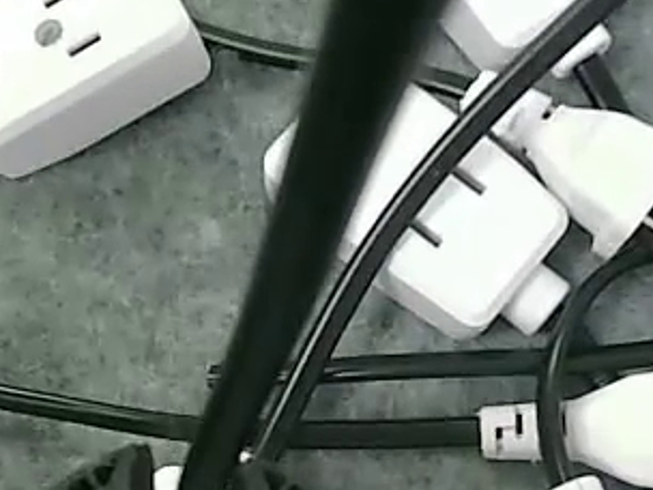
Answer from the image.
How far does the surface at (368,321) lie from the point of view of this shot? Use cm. 18.7 centimetres
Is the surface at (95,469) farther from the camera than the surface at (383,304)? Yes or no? no
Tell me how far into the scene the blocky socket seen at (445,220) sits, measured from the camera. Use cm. 17.4 centimetres
